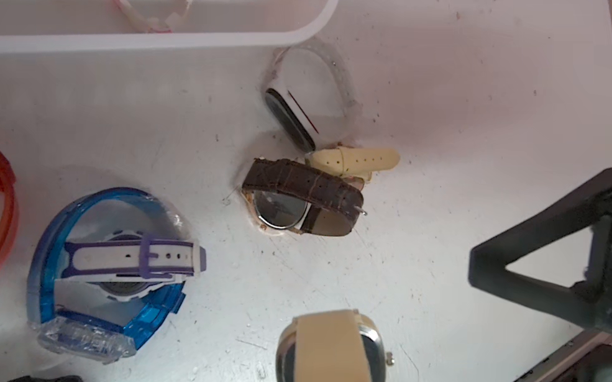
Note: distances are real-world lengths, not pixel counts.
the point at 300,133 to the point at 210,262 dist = 9.3 cm
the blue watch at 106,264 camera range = 18.5 cm
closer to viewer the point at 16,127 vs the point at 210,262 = the point at 16,127
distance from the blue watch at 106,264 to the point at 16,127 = 8.0 cm
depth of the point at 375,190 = 31.0 cm
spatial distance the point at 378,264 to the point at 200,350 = 13.6 cm
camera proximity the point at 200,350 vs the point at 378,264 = the point at 200,350
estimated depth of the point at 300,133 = 26.9 cm
